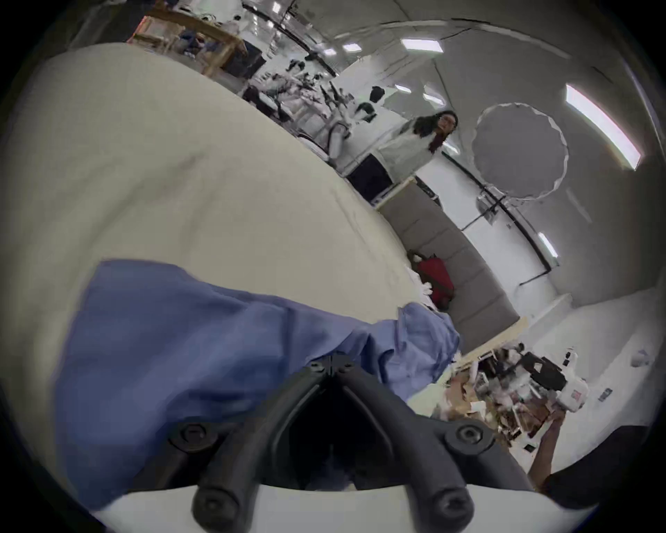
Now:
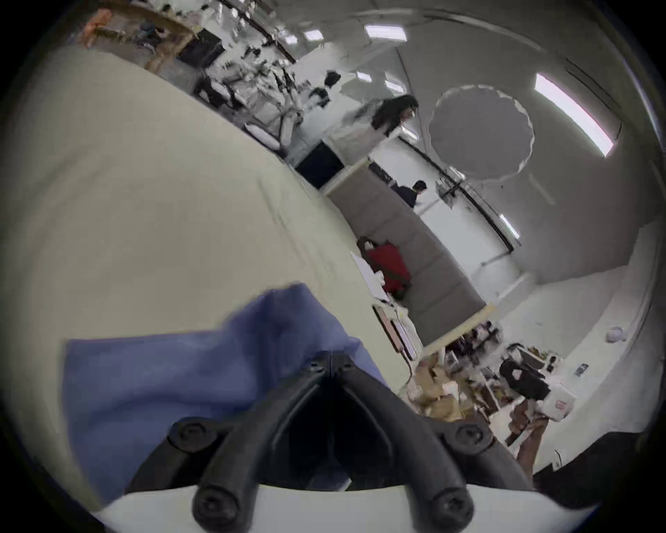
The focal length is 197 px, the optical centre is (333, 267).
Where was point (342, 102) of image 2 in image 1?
[387, 117]
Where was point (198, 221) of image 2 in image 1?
[313, 224]
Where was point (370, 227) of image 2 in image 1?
[419, 241]
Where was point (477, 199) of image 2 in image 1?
[517, 215]
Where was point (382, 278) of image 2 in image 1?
[430, 288]
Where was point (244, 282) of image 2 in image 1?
[349, 273]
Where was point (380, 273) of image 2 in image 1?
[428, 284]
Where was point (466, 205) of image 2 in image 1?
[506, 222]
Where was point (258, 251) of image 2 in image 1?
[350, 252]
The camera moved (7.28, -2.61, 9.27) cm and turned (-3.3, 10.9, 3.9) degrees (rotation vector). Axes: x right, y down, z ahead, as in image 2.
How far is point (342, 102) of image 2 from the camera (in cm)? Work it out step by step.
In image 1: (387, 117)
Lens distortion: too large to triangulate
Depth ≈ 276.1 cm
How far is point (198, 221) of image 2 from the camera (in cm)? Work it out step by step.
In image 1: (313, 224)
Lens distortion: too large to triangulate
Depth ≈ 20.6 cm
